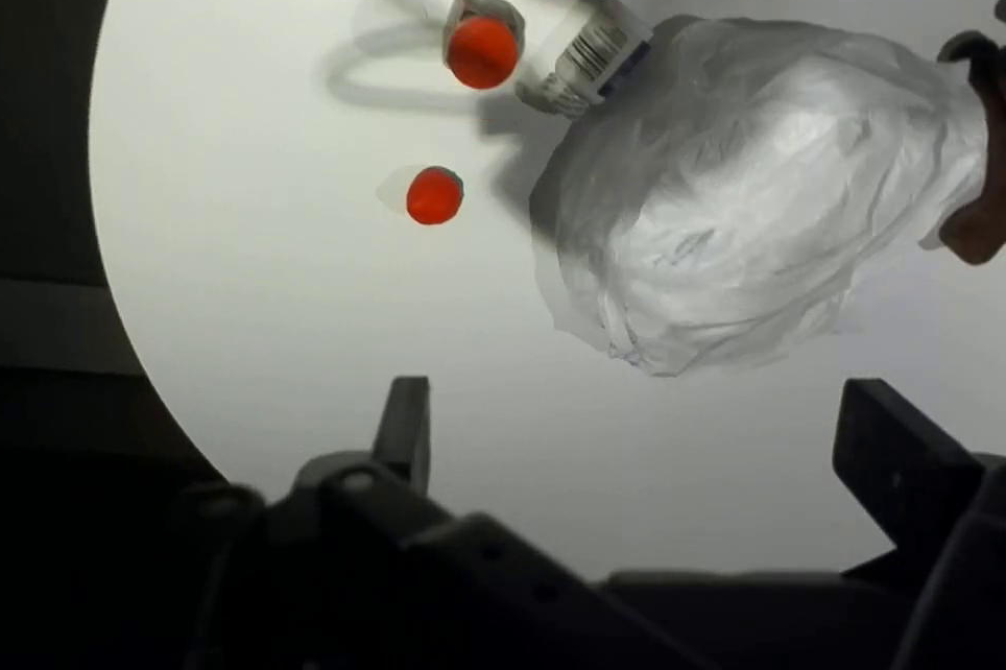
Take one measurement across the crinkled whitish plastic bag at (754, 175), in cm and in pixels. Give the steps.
Physical size ≈ 33.1 cm
Edges: (596, 322), (897, 45)
Size in pixels = √((897 - 596)² + (322 - 45)²) = 409 px
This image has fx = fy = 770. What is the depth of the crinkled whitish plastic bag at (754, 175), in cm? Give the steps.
Distance = focal length · physical size / size in pixels = 770 · 33.1 / 409 = 62.3 cm
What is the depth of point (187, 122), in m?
0.604
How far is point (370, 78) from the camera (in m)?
0.591
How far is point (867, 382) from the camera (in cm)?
15.2
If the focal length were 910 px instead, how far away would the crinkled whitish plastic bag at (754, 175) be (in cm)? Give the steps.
Distance = focal length · physical size / size in pixels = 910 · 33.1 / 409 = 73.6 cm
